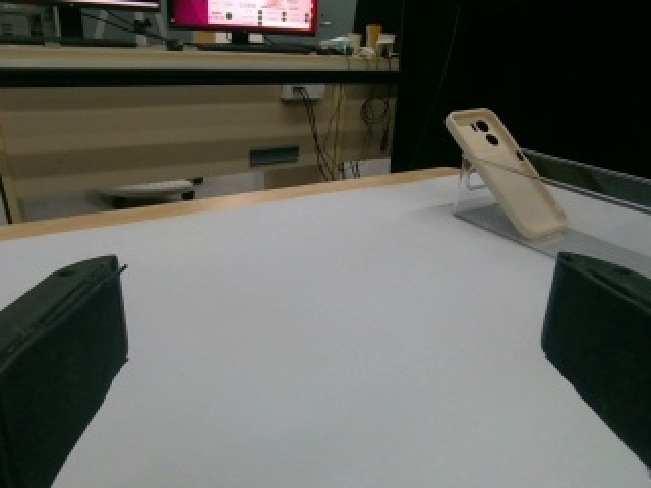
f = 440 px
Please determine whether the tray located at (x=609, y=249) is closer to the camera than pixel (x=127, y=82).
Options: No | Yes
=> Yes
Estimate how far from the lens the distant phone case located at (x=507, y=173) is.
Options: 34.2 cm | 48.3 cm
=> 48.3 cm
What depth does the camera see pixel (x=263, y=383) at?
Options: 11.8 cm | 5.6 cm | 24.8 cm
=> 24.8 cm
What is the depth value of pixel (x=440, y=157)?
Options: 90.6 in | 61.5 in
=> 61.5 in
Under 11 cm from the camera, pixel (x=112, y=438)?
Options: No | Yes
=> No
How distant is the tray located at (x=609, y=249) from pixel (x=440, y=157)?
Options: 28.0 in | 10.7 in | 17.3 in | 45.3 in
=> 45.3 in
